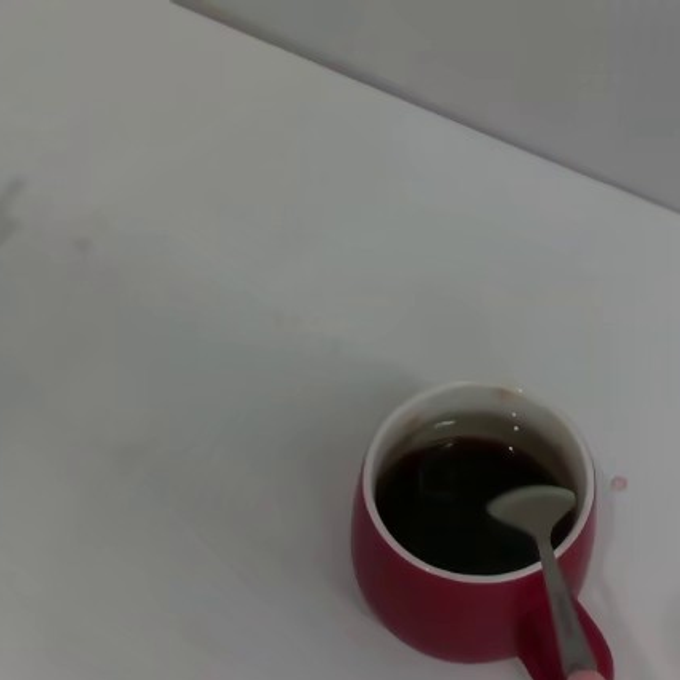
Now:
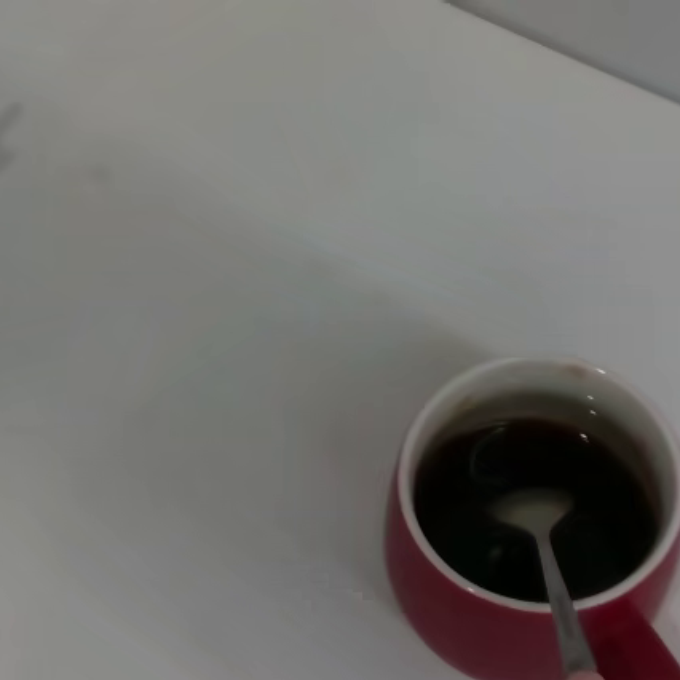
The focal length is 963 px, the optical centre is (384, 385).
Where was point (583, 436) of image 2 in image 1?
[510, 449]
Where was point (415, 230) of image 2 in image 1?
[369, 284]
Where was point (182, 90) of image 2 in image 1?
[163, 167]
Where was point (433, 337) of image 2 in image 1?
[387, 374]
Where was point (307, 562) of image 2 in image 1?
[284, 566]
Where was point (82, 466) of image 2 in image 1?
[86, 491]
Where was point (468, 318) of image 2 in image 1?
[416, 357]
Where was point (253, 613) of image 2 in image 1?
[239, 610]
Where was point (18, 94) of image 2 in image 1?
[17, 172]
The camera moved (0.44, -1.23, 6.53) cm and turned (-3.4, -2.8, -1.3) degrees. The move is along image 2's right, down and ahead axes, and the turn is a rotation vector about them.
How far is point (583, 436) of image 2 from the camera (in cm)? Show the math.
Match in image 1: (510, 449)
Lens distortion: small
With the camera's turn undone = (510, 449) rotated by (3.4, 2.8, 1.3) degrees = (557, 395)
Parallax in y = 395 - 436 = -41 px
Pixels from centre = 395 - 385 = 10 px
Depth = (focal length × move down - pixels from centre × move ahead) / parallax = (963 × (-1.23) - 10 × 6.53) / (-41) = (-1184.49 - 65.3) / (-41) = -1249.79 / (-41) = 30.5 cm
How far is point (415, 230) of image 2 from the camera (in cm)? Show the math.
Match in image 1: (369, 284)
Lens distortion: small
With the camera's turn undone = (369, 284) rotated by (3.4, 2.8, 1.3) degrees = (419, 226)
Parallax in x = 419 - 415 = 4 px, too small to triangulate
Depth ≈ 41.3 cm
